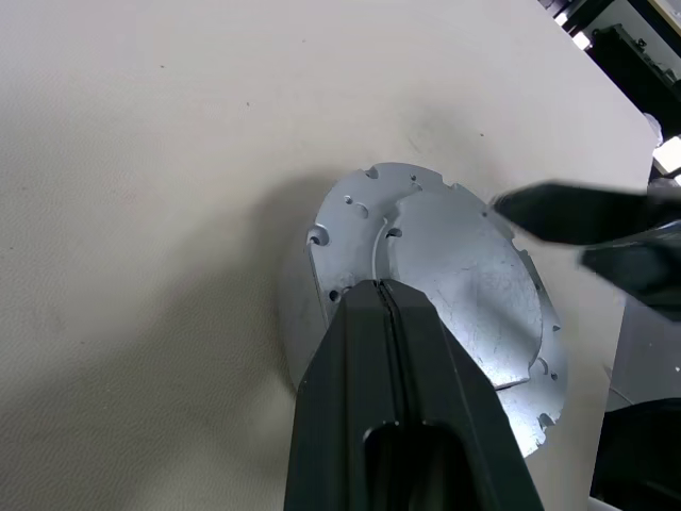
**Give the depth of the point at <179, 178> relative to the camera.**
about 13.0 cm

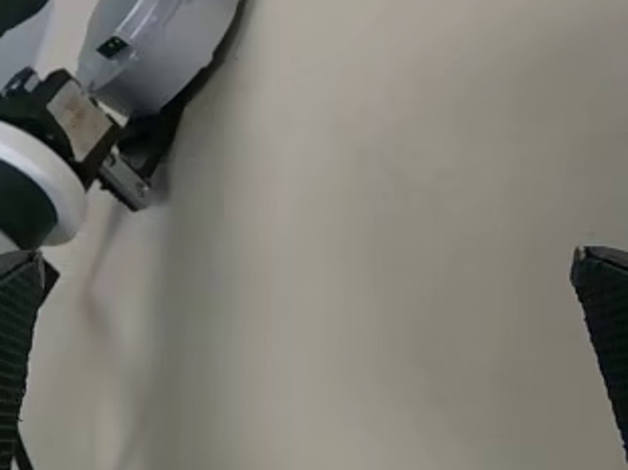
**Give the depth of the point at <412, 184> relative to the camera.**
about 22.4 cm

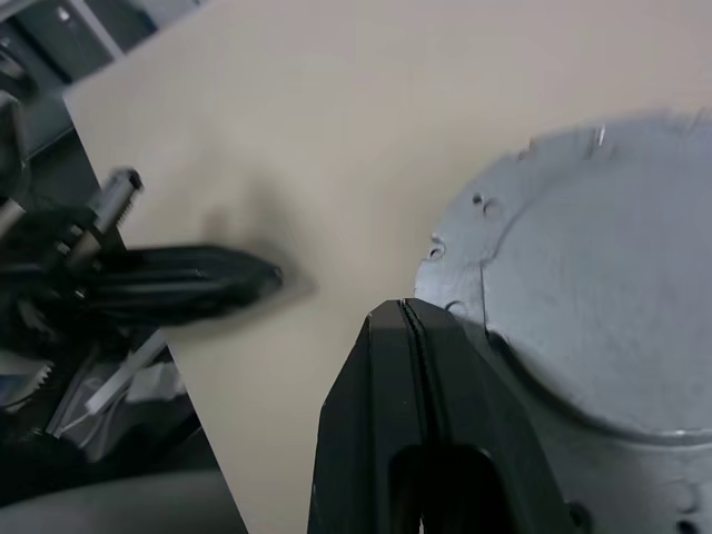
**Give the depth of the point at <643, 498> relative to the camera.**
about 6.8 cm

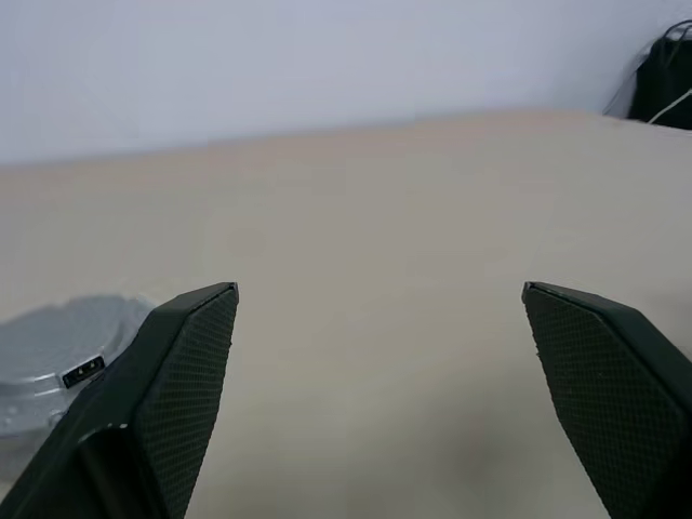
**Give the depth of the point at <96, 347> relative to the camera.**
about 16.4 cm

